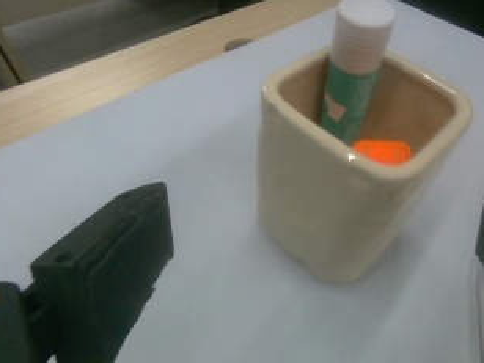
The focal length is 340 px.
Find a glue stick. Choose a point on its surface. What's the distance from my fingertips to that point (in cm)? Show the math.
Where the fingertips would meet: pixel (320, 197), depth: about 11.4 cm
Glue stick: pixel (365, 13), depth: about 14.5 cm
Ahead = object depth - fingertip depth = 14.5 - 11.4 = 3.1 cm
Right of the fingertips: about 2.2 cm
Down from the fingertips: about -7.6 cm
Total distance = sqrt(ahead^2 + right^2 + down^2) = sqrt(3.1^2 + 2.2^2 + (-7.6)^2) = 8.5 cm
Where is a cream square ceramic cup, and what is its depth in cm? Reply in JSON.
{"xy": [338, 200], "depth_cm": 14.4}
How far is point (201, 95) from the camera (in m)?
0.314
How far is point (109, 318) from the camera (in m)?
0.064
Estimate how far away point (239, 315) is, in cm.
19.3
